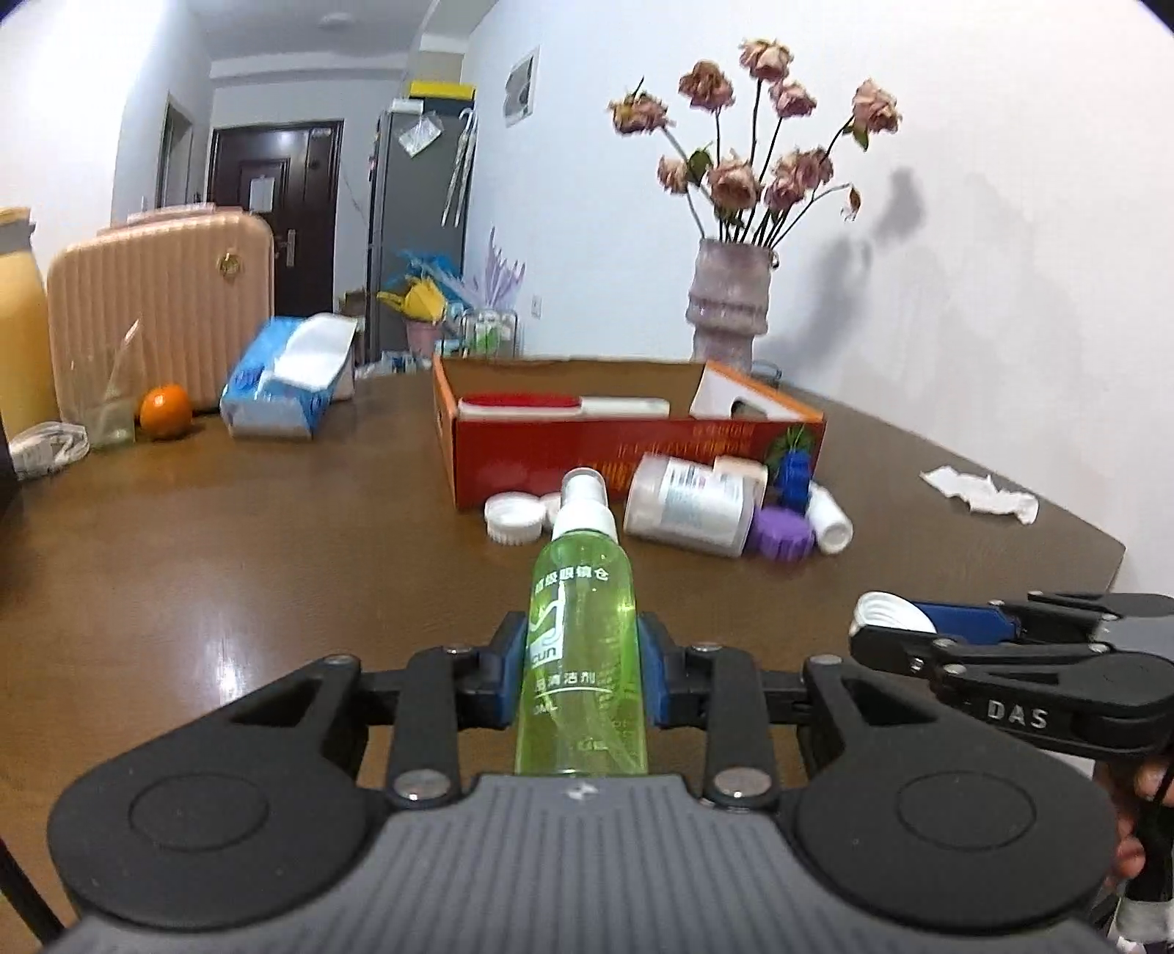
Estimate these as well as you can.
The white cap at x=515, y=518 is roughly 3.8 centimetres across.
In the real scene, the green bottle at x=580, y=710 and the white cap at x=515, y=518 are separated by 24.3 centimetres, point to point.
